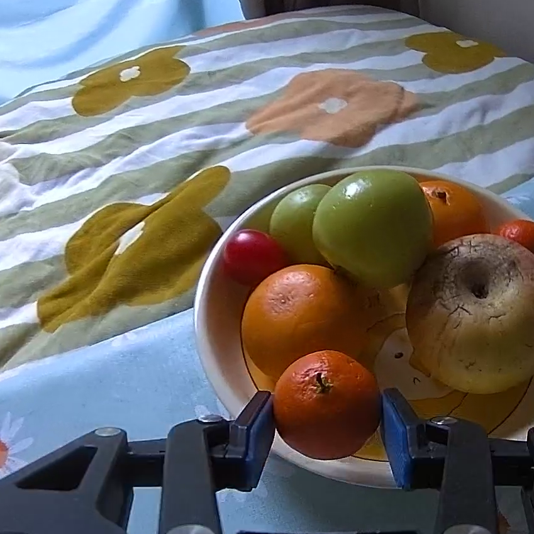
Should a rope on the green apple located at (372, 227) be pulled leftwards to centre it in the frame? yes
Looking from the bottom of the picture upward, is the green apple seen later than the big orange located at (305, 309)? yes
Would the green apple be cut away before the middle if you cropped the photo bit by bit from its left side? no
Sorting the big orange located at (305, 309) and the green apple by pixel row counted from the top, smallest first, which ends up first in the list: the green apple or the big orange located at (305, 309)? the green apple
